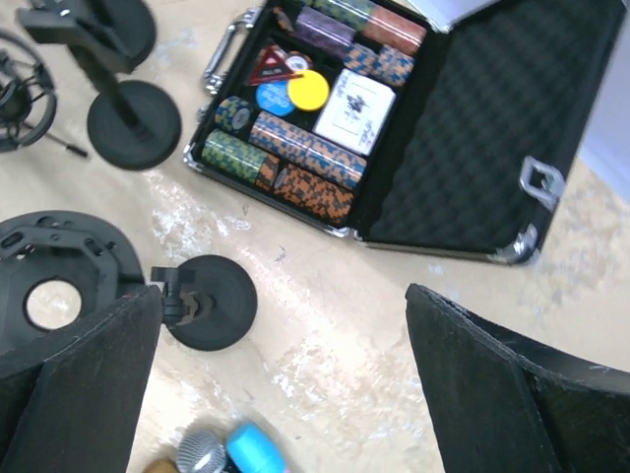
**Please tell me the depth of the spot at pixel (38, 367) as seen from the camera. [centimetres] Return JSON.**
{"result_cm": 7.4}

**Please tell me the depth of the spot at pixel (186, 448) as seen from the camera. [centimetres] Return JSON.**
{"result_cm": 43.3}

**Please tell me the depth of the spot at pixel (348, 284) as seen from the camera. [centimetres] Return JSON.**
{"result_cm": 52.2}

